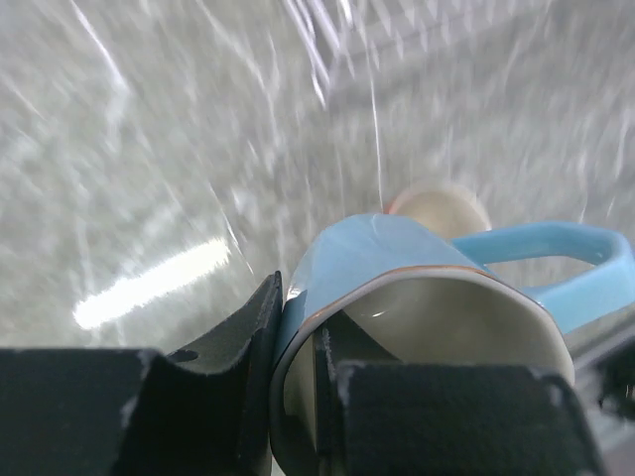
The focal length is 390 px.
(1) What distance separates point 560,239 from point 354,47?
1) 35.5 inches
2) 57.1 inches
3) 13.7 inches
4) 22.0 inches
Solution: 3) 13.7 inches
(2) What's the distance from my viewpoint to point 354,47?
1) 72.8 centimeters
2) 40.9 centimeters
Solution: 2) 40.9 centimeters
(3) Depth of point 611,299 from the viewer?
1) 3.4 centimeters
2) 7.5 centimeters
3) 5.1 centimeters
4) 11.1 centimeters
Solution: 4) 11.1 centimeters
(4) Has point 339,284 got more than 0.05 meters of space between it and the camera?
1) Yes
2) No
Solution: 1) Yes
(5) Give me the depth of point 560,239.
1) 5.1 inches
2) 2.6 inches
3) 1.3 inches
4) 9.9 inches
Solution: 1) 5.1 inches
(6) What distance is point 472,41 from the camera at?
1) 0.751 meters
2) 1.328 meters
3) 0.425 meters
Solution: 3) 0.425 meters
